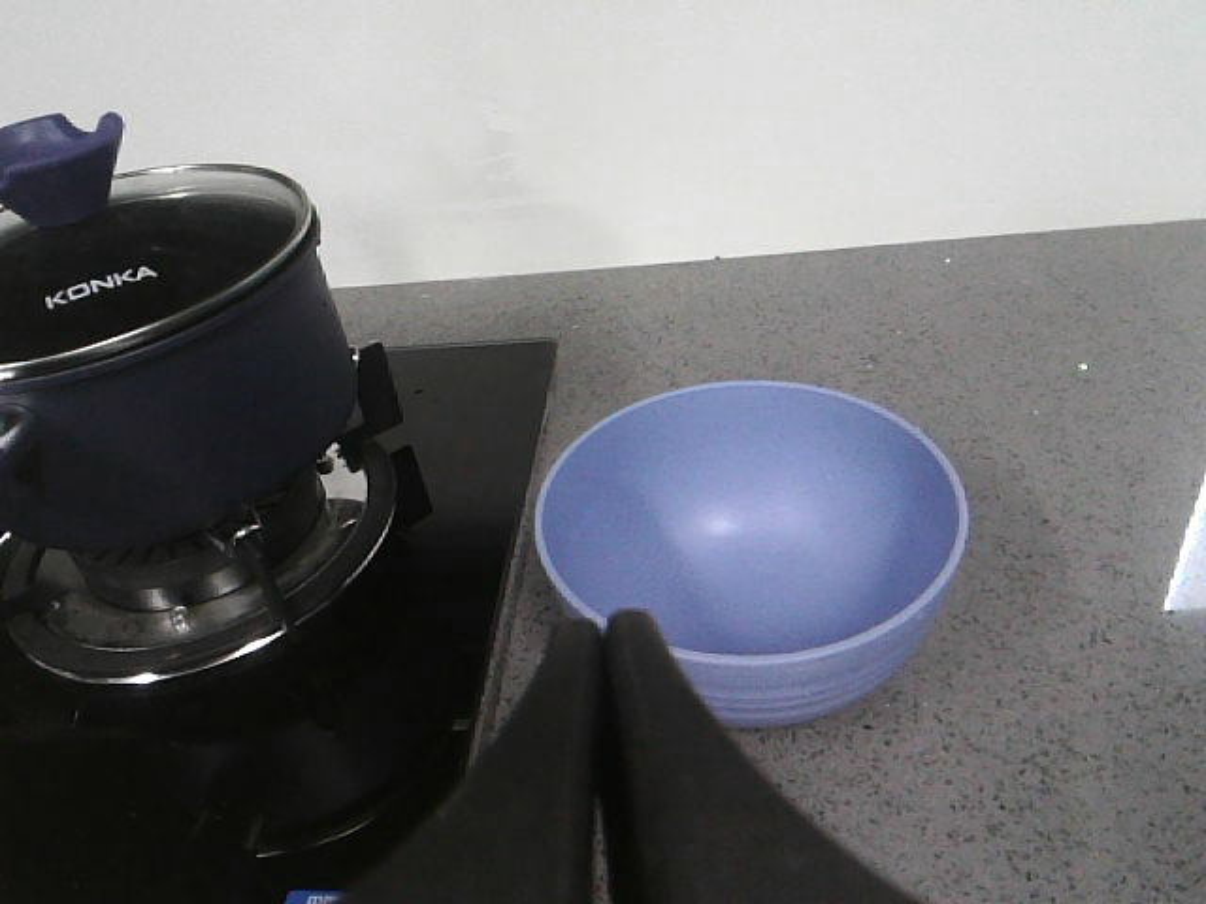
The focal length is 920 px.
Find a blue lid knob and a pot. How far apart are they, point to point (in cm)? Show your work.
Blue lid knob: at (57, 164), depth ≈ 33.7 cm
Pot: at (178, 368), depth ≈ 32.3 cm
Offset across the image ≈ 8.9 cm
Depth offset = 33.7 - 32.3 = 1.4 cm
Distance = √(offset across the image² + depth offset²) = √(8.9² + 1.4²) = 9.0 cm
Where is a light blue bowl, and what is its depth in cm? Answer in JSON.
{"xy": [781, 518], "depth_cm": 39.8}
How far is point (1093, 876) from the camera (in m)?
0.278
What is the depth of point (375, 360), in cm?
46.5
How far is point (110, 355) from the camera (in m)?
0.309
